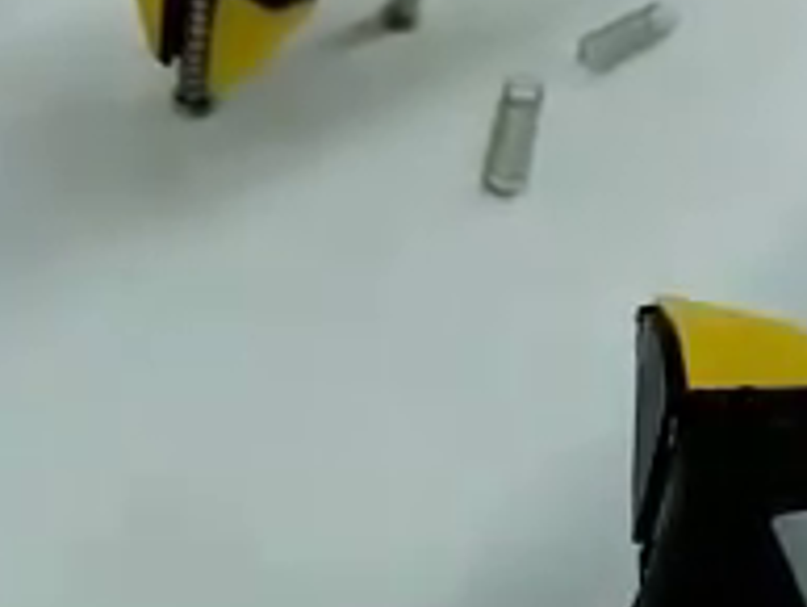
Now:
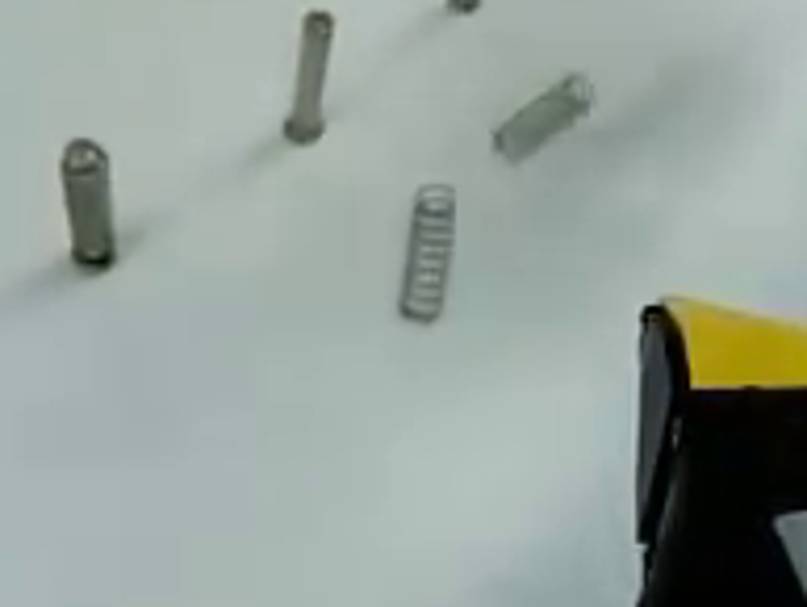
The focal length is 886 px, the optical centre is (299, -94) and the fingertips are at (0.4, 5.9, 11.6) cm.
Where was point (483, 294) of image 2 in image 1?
[562, 182]
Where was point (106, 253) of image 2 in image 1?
[203, 99]
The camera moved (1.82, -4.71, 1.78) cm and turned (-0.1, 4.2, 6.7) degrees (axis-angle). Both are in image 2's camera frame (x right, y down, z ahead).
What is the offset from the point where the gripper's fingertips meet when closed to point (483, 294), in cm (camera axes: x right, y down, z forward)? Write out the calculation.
In image 1: (562, 182)
Lens distortion: too large to triangulate
Depth ≈ 28.3 cm
Right of the camera ≈ 6.4 cm
Down from the camera ≈ 13.5 cm
From the fingertips = (right, down, depth) − fingertips = (6.4, 13.5, 28.3) − (0.4, 5.9, 11.6) = (6.0, 7.6, 16.7) cm
Between the fingers? no
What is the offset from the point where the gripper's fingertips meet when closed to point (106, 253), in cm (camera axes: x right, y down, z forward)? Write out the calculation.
In image 1: (203, 99)
Lens distortion: too large to triangulate
Depth ≈ 27.8 cm
Right of the camera ≈ -6.5 cm
Down from the camera ≈ 11.7 cm
From the fingertips = (right, down, depth) − fingertips = (-6.5, 11.7, 27.8) − (0.4, 5.9, 11.6) = (-6.9, 5.8, 16.2) cm
Between the fingers? no
